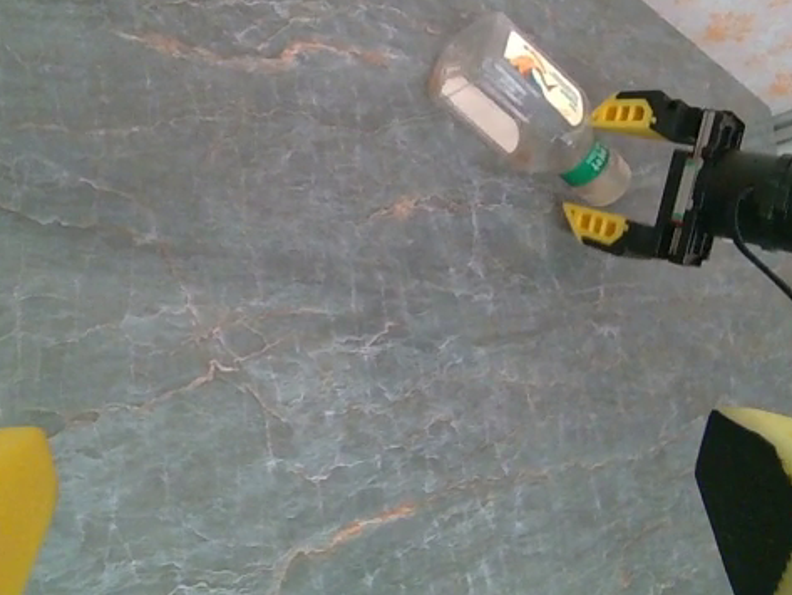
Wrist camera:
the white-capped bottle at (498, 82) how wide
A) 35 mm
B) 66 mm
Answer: B)
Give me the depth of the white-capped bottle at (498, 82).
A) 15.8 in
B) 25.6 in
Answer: A)
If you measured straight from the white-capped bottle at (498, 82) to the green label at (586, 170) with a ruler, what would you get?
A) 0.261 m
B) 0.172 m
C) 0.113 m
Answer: C)
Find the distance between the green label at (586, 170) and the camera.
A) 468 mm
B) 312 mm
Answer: A)
